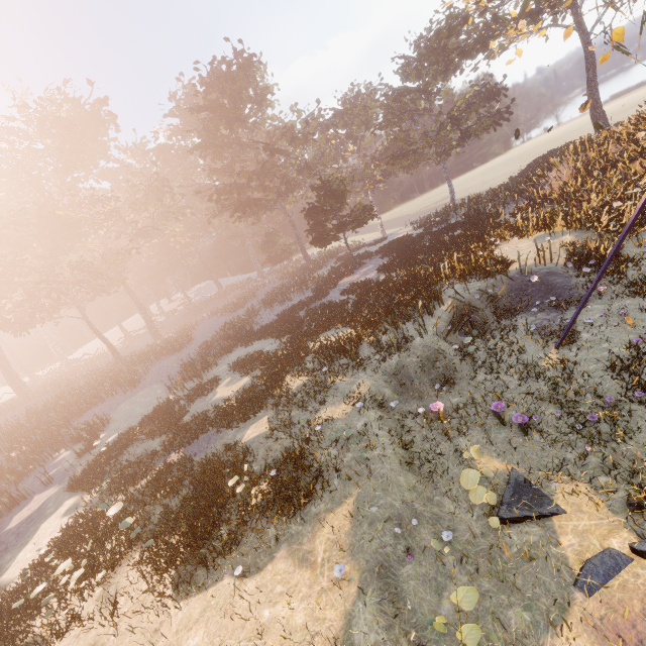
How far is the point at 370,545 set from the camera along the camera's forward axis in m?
6.79

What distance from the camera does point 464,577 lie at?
6371mm

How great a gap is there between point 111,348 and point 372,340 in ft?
134

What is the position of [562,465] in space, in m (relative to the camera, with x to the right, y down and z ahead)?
(5.45, 3.25, 7.34)

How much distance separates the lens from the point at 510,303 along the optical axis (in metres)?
14.4

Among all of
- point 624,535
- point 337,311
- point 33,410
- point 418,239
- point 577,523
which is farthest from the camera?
point 33,410

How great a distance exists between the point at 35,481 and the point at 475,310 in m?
27.9

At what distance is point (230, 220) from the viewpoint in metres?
62.4

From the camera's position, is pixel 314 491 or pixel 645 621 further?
pixel 314 491

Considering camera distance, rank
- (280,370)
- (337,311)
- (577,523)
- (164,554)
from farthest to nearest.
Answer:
(337,311) → (280,370) → (164,554) → (577,523)

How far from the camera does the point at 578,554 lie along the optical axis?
5840mm

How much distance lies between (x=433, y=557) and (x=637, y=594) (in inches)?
126

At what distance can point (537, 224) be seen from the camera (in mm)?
18359

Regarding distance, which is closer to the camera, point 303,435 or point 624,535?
point 624,535

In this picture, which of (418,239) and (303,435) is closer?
(303,435)

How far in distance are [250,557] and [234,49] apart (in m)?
44.6

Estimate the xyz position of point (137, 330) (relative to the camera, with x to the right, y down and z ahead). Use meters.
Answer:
(-43.01, 1.76, 75.00)

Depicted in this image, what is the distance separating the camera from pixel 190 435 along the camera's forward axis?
15492 mm

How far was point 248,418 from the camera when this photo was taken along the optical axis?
14266mm

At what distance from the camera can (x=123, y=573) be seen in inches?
370

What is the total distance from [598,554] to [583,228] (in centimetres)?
1520

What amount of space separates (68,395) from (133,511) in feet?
96.2

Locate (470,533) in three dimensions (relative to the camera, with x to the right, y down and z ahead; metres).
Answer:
(3.21, 4.57, 7.02)
